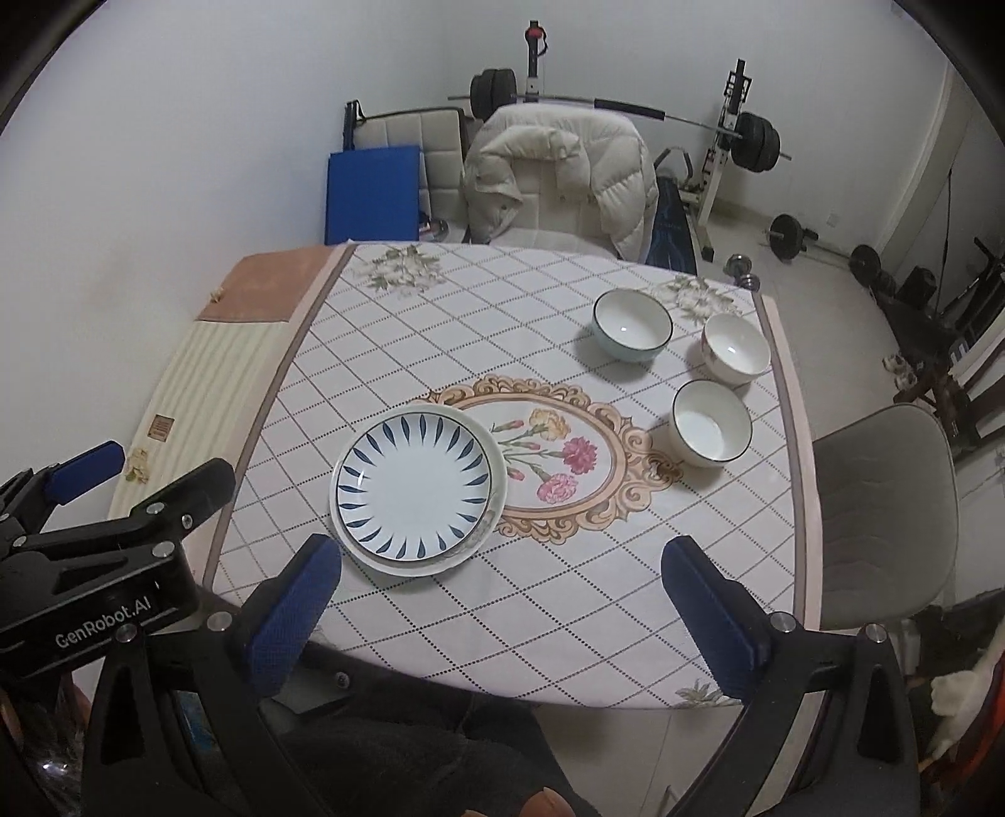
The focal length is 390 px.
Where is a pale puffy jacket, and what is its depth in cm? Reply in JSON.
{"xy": [620, 168], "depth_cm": 83.6}
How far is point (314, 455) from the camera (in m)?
0.470
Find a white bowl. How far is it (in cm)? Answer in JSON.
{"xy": [711, 423], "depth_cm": 46.3}
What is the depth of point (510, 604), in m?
0.380
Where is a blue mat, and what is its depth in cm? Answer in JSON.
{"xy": [371, 195], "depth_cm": 94.9}
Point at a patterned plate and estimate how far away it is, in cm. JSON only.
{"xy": [414, 487], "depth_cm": 42.5}
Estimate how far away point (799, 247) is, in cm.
148.5
